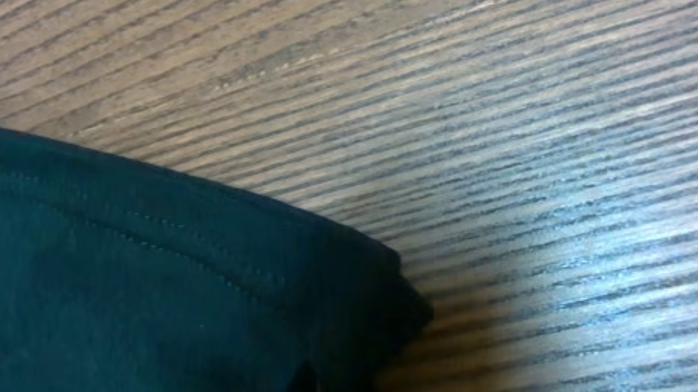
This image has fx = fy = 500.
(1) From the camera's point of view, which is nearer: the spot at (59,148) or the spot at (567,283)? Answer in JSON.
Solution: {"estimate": "spot at (567,283)"}
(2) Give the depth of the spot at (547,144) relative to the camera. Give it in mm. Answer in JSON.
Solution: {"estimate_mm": 100}
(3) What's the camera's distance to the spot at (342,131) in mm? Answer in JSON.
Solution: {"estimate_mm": 111}
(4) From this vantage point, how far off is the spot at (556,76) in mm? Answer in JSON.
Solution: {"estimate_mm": 103}
